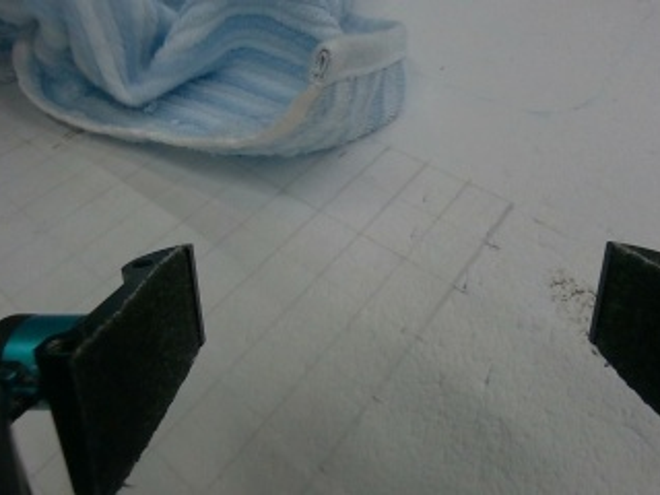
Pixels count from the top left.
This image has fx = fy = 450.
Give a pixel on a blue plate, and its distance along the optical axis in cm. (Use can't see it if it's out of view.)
can't see it
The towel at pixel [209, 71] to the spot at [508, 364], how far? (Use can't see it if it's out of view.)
18.6 cm
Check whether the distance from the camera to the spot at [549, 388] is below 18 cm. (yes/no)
Yes
